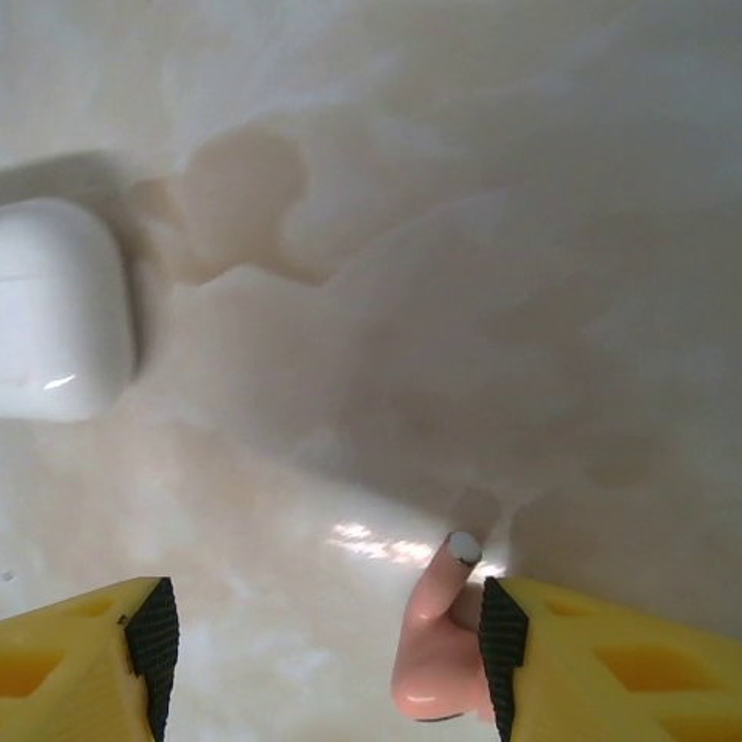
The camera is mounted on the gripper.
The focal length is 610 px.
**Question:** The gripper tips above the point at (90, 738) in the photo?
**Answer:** Yes.

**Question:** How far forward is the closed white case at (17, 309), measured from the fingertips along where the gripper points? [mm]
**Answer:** Approximately 40 mm.

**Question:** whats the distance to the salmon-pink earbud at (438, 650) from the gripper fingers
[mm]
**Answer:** 25 mm away.

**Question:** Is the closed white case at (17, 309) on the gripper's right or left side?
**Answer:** The answer is left.

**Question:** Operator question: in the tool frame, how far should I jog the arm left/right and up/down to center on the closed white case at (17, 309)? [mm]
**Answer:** You'd move 59 mm left and 34 mm up.

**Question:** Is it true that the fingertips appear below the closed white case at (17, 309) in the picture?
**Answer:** Yes.

